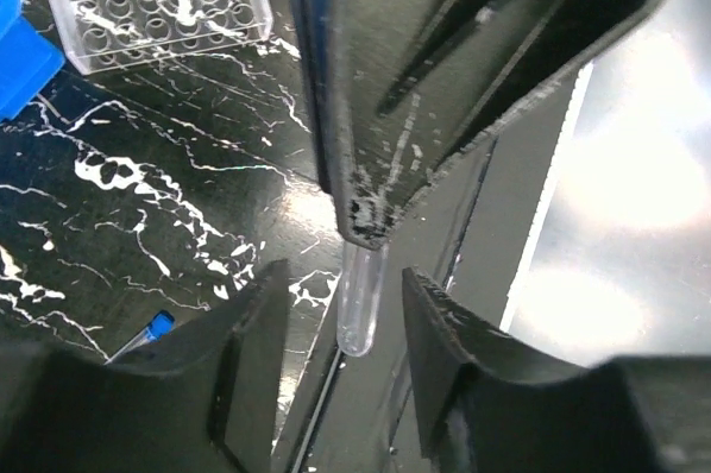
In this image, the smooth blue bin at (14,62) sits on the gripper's left.
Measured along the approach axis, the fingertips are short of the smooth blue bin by 0.159 m.
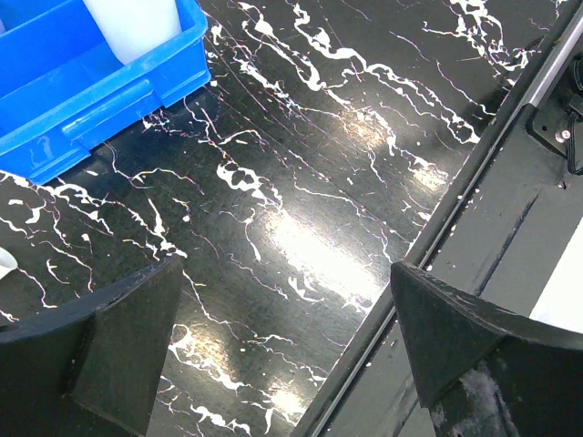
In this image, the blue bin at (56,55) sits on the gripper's left.
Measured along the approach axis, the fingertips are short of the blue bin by 0.234 m.
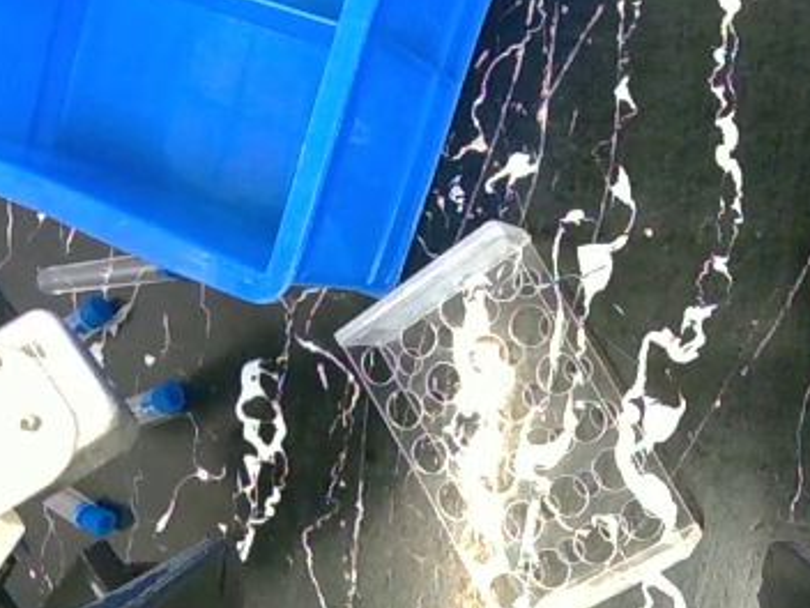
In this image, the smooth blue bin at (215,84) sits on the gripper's left.
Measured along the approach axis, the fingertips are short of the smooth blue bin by 0.275 m.
